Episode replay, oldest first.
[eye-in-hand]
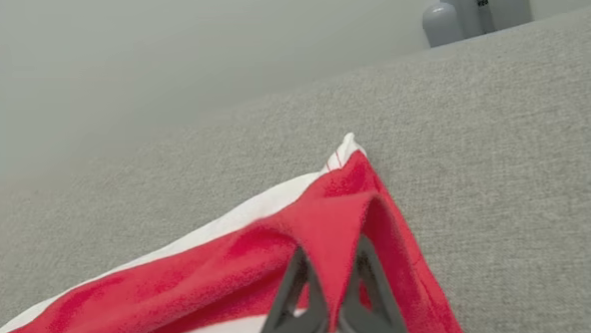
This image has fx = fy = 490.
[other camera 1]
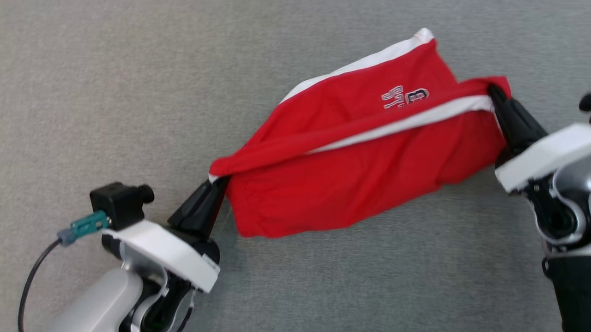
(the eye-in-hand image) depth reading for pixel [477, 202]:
19.1 cm
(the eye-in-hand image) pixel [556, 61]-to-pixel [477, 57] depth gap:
3.5 cm
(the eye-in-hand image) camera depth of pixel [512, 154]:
19.9 cm
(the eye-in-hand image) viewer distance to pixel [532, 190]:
18.2 cm
